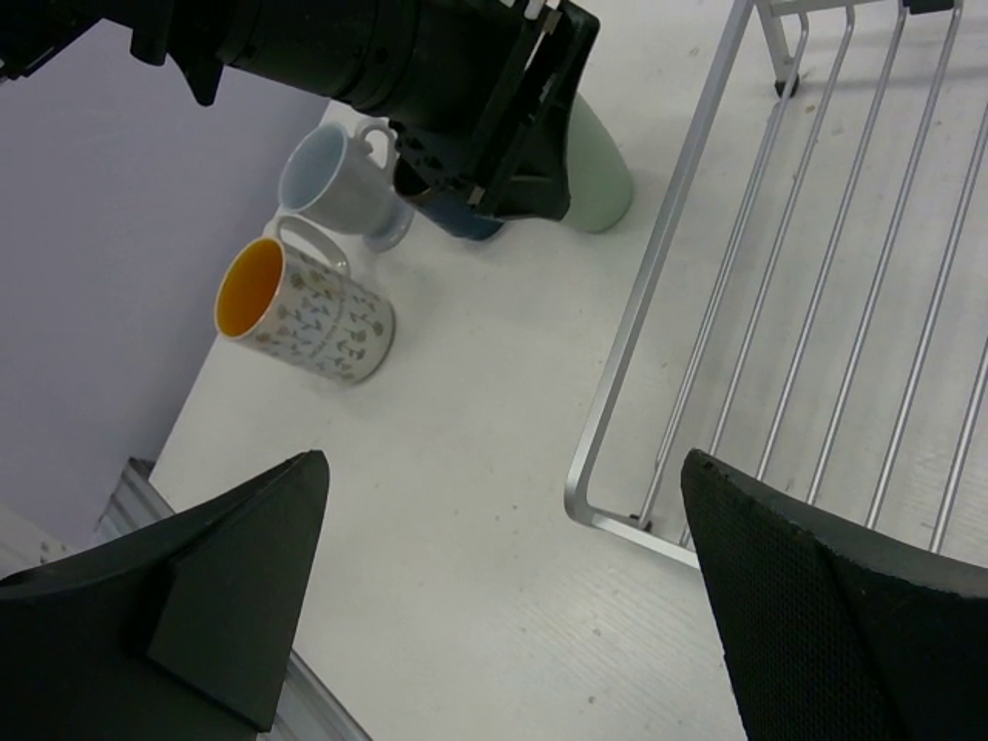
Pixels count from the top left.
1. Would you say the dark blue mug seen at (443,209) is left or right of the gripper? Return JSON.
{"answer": "left"}
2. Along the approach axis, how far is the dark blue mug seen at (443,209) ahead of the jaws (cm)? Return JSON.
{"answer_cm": 30.6}
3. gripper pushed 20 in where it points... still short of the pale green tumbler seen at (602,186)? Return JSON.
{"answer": false}
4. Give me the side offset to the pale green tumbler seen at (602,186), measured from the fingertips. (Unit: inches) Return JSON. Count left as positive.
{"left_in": -2.4}
